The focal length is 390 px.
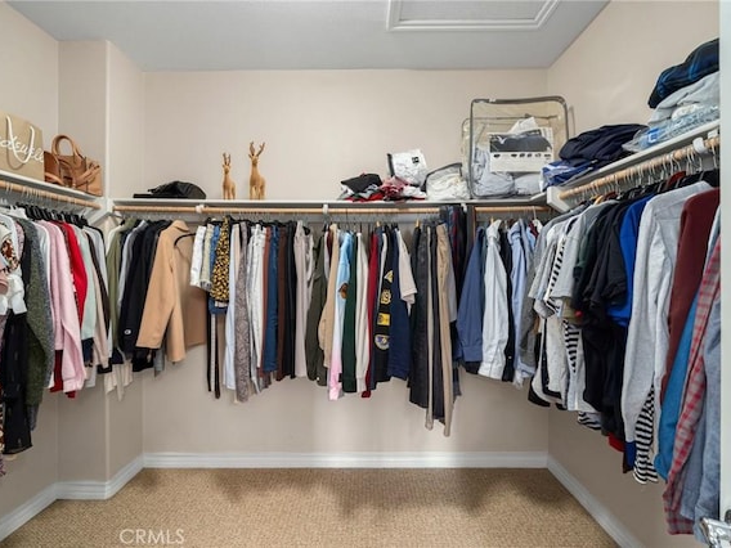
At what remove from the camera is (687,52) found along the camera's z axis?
1.52 metres

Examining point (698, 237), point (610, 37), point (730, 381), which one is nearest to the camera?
point (730, 381)

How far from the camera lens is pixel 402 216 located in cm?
245

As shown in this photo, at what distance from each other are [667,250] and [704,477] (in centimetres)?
59

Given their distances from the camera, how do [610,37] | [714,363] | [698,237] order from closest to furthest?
[714,363], [698,237], [610,37]

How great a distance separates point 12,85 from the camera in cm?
198

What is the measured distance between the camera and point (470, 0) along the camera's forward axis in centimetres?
198

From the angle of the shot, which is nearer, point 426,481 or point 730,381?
point 730,381

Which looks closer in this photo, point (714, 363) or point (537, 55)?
point (714, 363)

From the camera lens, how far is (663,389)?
1.01m

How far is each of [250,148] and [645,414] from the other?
2412mm

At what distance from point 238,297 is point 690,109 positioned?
2.03 meters

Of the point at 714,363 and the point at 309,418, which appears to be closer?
the point at 714,363

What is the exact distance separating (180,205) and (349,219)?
101cm

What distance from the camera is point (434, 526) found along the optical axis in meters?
1.99

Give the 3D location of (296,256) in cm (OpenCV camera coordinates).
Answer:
(-38, -10, 218)

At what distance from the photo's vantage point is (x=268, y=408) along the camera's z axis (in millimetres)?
2599

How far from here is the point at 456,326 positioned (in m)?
2.05

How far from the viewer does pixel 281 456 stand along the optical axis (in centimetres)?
258

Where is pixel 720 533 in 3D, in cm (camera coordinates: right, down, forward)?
(56, 41, 62)

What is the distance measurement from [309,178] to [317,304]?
3.06ft

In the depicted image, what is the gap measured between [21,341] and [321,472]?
1.76 m

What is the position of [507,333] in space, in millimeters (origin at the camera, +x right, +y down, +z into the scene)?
(718, 302, 1988)
